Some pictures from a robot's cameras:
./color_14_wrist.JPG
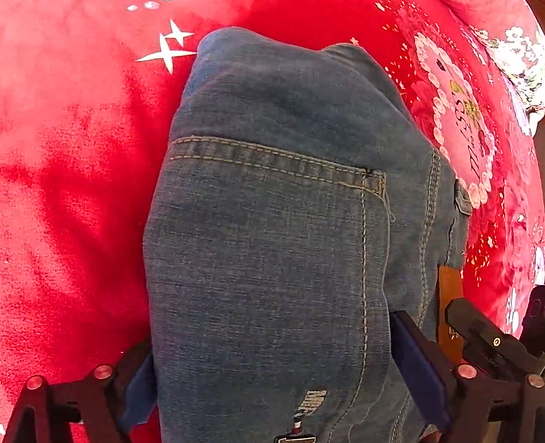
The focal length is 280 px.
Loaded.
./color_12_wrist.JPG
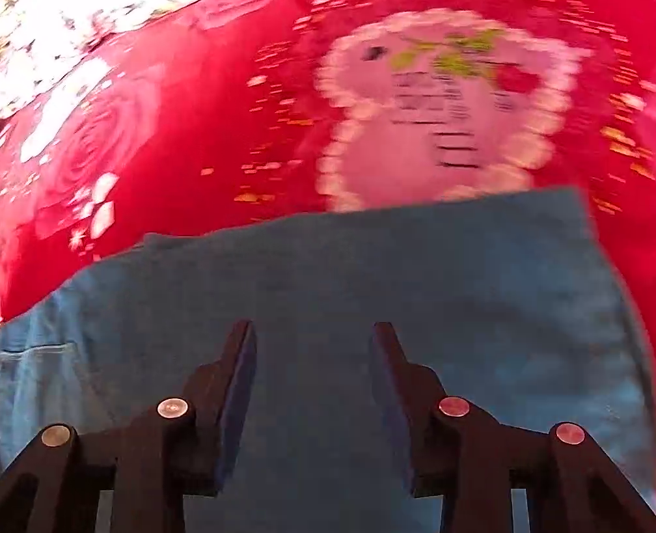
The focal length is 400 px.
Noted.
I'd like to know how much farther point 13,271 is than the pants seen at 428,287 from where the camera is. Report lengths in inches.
8.0 inches.
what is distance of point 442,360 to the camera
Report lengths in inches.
7.5 inches.
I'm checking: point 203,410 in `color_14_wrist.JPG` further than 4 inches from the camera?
Nope.
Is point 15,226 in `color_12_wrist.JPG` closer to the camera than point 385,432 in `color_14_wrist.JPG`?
Nope.
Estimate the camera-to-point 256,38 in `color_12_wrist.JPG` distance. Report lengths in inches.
15.1 inches.
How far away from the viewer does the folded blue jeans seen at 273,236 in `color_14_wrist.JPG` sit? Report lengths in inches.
3.4 inches.
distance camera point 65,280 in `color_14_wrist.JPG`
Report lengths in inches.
3.3 inches.
